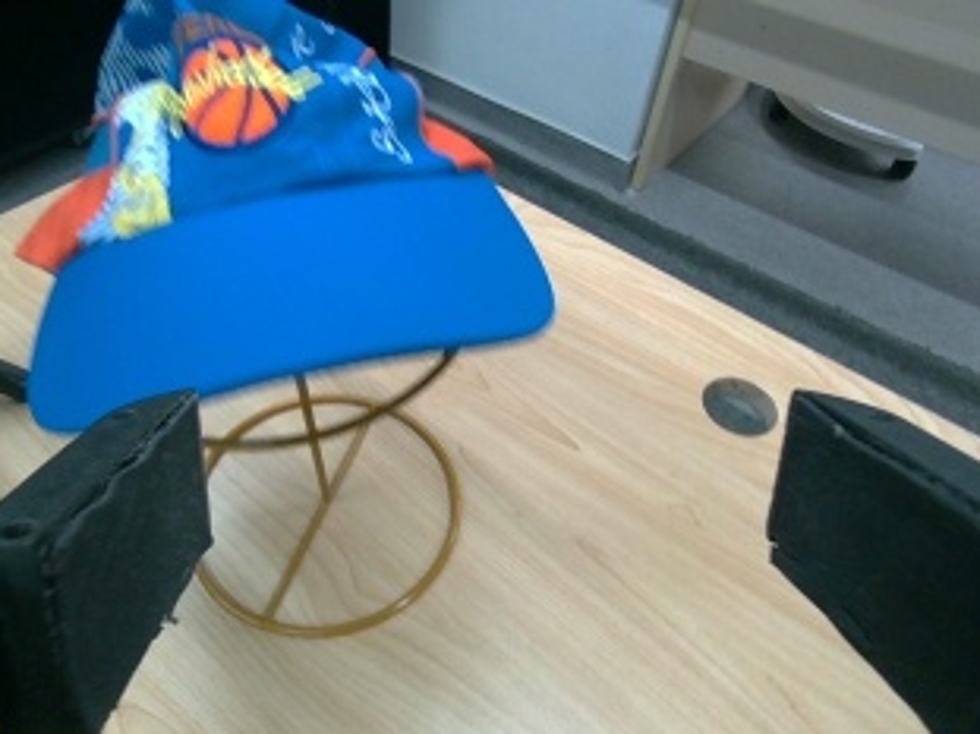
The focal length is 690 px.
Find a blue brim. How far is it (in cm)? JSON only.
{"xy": [316, 278], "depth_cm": 17.0}
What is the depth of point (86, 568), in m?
0.07
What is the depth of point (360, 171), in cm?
19.2
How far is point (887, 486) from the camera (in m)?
0.07
